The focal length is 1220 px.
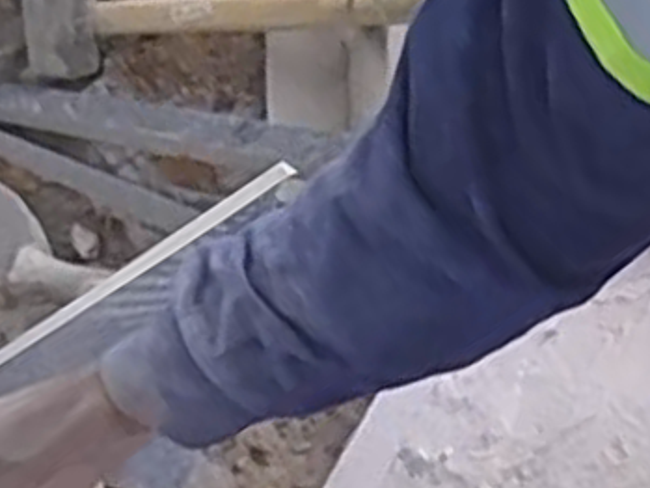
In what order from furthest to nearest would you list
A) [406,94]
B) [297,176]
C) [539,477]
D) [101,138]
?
[101,138], [297,176], [539,477], [406,94]

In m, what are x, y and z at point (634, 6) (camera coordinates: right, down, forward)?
(0.096, -0.074, 0.374)

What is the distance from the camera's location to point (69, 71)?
2.898ft

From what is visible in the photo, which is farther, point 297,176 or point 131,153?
point 131,153

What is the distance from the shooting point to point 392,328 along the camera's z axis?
1.599 feet

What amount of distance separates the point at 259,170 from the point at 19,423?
276mm

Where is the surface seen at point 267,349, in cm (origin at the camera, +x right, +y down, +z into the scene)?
(-2.3, 4.3, 49.9)

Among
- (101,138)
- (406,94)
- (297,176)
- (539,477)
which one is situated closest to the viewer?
(406,94)

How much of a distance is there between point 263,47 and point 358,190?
1.559ft

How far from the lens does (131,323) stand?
2.515 ft

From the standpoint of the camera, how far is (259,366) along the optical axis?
501mm

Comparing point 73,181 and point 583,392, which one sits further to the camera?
point 73,181

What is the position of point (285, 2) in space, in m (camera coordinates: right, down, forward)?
(-0.028, -0.173, 0.874)

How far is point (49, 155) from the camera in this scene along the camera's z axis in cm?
86.8

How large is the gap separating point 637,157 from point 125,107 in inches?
20.20

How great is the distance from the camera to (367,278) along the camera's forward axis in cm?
47.6

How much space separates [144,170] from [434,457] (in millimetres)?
335

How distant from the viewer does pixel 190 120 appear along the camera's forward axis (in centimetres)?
82.0

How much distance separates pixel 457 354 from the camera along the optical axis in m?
0.50

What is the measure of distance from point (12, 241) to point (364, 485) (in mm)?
345

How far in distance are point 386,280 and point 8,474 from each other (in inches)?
7.75

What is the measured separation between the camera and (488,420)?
0.68 m

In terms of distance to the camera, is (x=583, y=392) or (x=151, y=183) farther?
(x=151, y=183)
